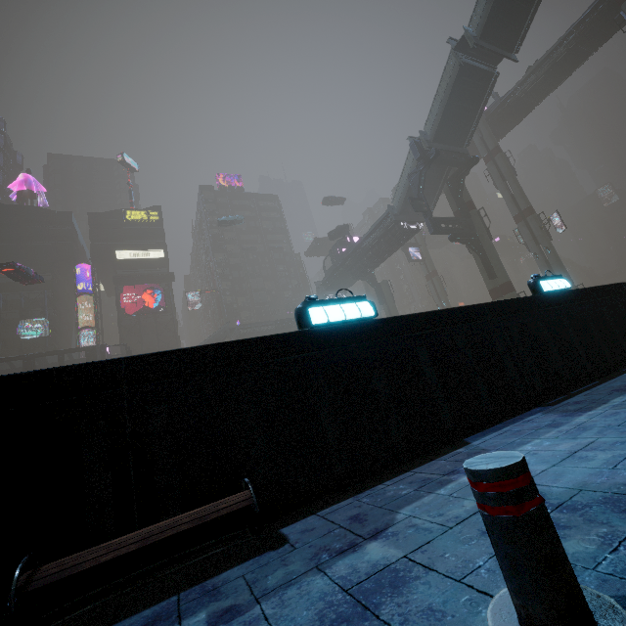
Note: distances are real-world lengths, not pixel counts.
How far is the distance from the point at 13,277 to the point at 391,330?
39.1 meters

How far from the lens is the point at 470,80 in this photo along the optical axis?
26188 mm

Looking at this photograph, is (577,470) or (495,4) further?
(495,4)

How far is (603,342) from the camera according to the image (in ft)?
22.7

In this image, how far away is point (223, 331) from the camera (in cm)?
4731

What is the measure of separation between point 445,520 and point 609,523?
3.00ft

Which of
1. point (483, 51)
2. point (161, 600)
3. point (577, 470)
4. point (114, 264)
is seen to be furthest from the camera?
point (114, 264)

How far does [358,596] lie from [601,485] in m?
1.79

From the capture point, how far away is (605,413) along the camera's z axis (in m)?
3.82

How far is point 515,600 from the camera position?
1130 mm

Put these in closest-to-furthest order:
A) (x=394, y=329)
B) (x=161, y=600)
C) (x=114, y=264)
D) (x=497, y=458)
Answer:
(x=497, y=458)
(x=161, y=600)
(x=394, y=329)
(x=114, y=264)

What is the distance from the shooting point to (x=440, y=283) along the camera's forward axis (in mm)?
48875

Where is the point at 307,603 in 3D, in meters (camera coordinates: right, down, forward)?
(-0.03, 1.59, 1.72)

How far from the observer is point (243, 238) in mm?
66625

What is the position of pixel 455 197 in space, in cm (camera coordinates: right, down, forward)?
(1445, -1177, 3178)

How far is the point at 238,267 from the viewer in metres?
63.6

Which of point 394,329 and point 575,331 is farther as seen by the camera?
point 575,331

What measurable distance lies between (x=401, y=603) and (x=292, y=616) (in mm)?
577

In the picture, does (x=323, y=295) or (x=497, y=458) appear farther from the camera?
(x=323, y=295)

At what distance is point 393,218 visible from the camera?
32.4m

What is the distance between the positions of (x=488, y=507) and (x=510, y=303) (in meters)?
6.23

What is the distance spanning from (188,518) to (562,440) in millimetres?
3691

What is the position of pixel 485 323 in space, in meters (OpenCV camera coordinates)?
(3.09, 0.18, 5.61)
